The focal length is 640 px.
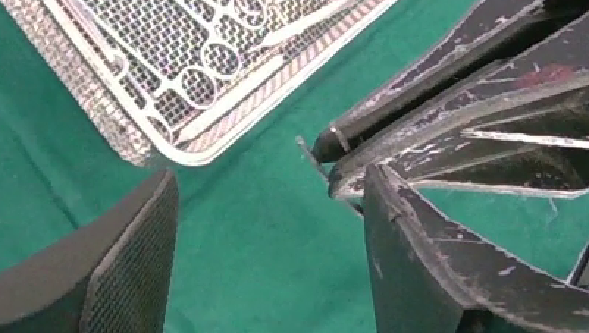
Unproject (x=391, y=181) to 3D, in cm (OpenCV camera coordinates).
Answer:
(2.0, 0.3, 13.2)

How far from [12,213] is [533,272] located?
0.32m

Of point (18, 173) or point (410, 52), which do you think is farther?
point (410, 52)

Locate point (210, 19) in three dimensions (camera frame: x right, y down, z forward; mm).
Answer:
(-59, -103, 435)

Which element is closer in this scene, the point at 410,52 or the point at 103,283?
the point at 103,283

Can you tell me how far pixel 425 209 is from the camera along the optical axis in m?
0.12

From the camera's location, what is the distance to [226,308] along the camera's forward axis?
1.344ft

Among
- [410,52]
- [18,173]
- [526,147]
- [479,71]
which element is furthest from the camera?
[410,52]

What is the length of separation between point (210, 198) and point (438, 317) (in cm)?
34.0

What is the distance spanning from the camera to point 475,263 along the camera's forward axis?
0.09 m

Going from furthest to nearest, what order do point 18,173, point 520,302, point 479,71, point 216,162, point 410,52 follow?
point 410,52 > point 216,162 > point 18,173 > point 479,71 > point 520,302

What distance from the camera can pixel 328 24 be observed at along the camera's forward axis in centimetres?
49.4

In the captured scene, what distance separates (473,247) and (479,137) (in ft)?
0.26

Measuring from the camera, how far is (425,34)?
0.56m

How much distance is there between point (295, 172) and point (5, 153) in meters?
0.20

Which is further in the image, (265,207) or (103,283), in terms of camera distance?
(265,207)

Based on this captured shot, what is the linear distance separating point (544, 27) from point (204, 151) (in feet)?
0.72

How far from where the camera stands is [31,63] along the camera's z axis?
36.4cm

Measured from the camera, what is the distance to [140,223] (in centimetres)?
10.5

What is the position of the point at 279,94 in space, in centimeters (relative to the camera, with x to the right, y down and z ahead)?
(-0.9, -4.4, 38.3)

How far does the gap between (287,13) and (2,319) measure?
43.2cm

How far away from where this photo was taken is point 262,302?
0.42 metres

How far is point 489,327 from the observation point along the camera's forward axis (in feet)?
0.21
